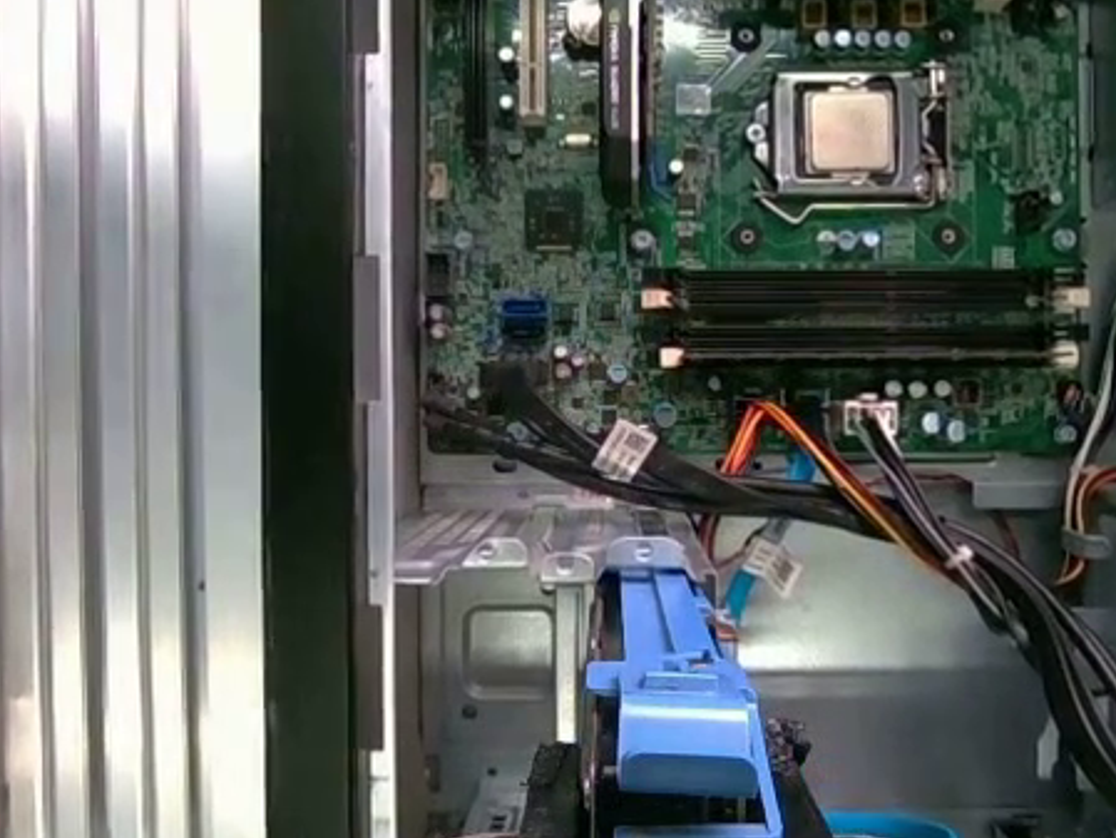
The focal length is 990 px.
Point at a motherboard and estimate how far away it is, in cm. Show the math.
Location: (751, 53)
Edges: (428, 125), (1079, 125)
Size in pixels = 1079 - 428 = 651 px
True size ~ 24.2 cm
Depth = focal length * true size / size in pixels = 990 * 24.2 / 651 = 36.8 cm
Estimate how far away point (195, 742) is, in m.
0.385
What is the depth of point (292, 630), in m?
0.207
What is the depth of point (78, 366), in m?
0.383
